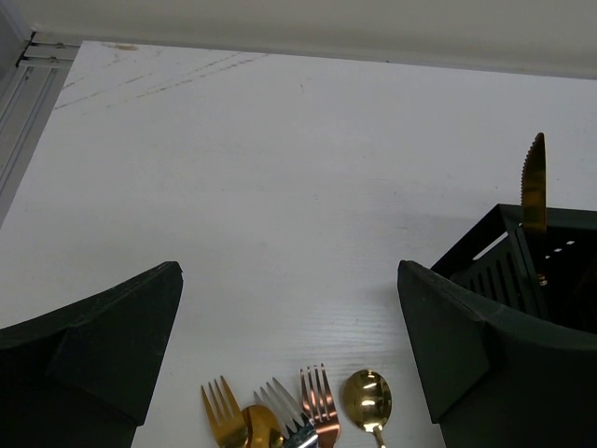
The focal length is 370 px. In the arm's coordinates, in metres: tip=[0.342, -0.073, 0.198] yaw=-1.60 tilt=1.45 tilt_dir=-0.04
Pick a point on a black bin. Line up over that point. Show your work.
Black bin: pixel (522, 266)
Spot straight below the gripper: (272, 365)
Offset right in the picture ~ 0.150 m
Offset up in the picture ~ 0.035 m
Picture right, in the arm's axes = (cos(yaw), sin(yaw)) = (cos(-1.60), sin(-1.60)) = (-0.029, -1.000)
Picture up, in the arm's axes = (-sin(yaw), cos(yaw)) = (1.000, -0.029)
Move = offset right * picture right + offset up * picture up = 0.150 * (-0.029, -1.000) + 0.035 * (1.000, -0.029) = (0.031, -0.151) m
Target = tip + move = (0.342, -0.073) + (0.031, -0.151) = (0.373, -0.224) m
Length of the move = sqrt(0.031**2 + (-0.151)**2) = 0.154 m
Lined up before the move (within 0.02 m)? 0.154 >= 0.02, so no
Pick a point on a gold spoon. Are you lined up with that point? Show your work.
Gold spoon: pixel (366, 400)
Spot straight below the gripper: (272, 365)
Offset right in the picture ~ 0.073 m
Offset up in the picture ~ -0.029 m
Picture right, in the arm's axes = (cos(yaw), sin(yaw)) = (cos(-1.60), sin(-1.60)) = (-0.029, -1.000)
Picture up, in the arm's axes = (-sin(yaw), cos(yaw)) = (1.000, -0.029)
Move = offset right * picture right + offset up * picture up = 0.073 * (-0.029, -1.000) + (-0.029) * (1.000, -0.029) = (-0.031, -0.072) m
Target = tip + move = (0.342, -0.073) + (-0.031, -0.072) = (0.311, -0.145) m
Length of the move = sqrt((-0.031)**2 + (-0.072)**2) = 0.078 m
Lined up (within 0.02 m)? 0.078 >= 0.02, so no
